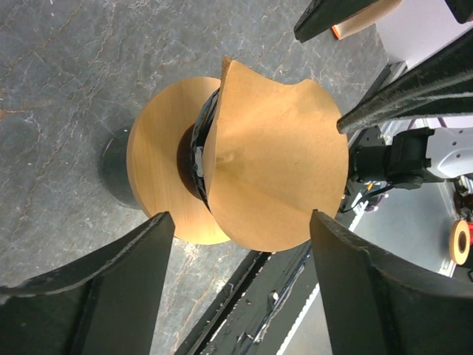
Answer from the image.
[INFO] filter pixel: <274, 170>
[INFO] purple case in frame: No.
